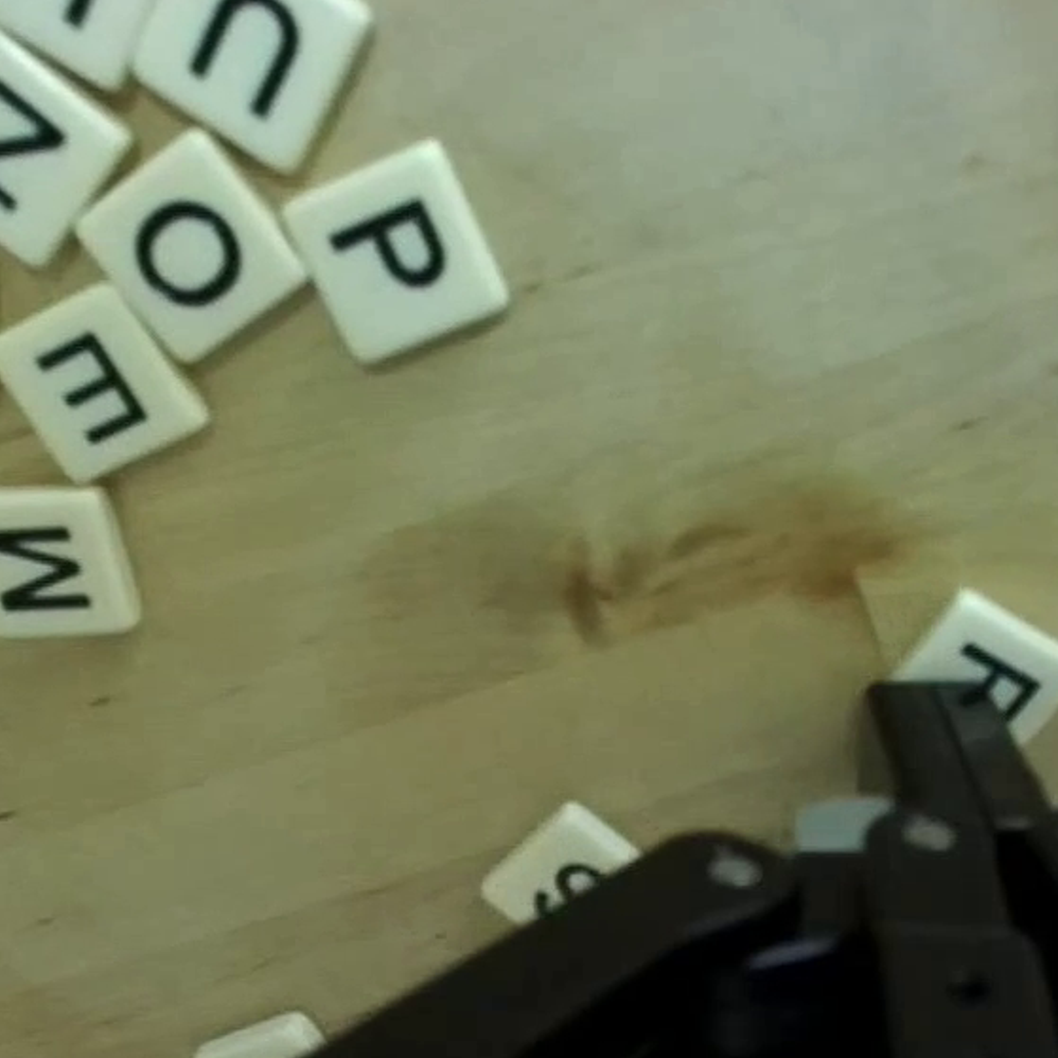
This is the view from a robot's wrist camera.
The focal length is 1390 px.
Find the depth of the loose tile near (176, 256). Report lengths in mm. ~149 millimeters.
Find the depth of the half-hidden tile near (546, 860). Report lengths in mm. ~184 millimeters.
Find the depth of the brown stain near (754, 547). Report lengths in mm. ~166 millimeters.
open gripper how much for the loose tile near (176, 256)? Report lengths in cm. ~1.9 centimeters.
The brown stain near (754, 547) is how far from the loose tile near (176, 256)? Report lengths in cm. ~7.2 centimeters.
